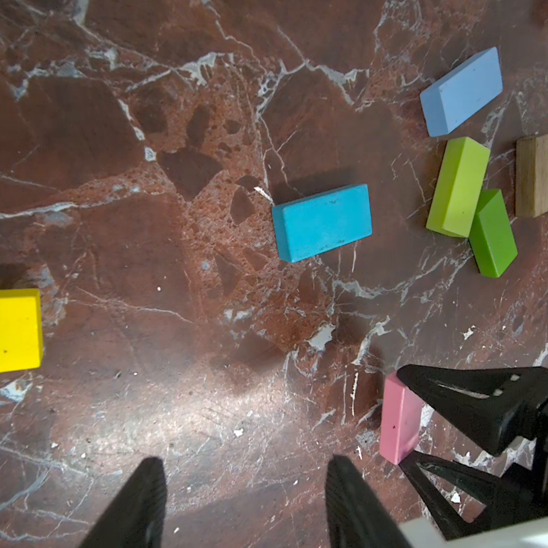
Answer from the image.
the dark green block at (493,244) distance from lens: 27.0 centimeters
longest extent of the pale blue block at (469,88): 6.4 centimeters
range to the brown block at (534,148): 27.4 centimeters
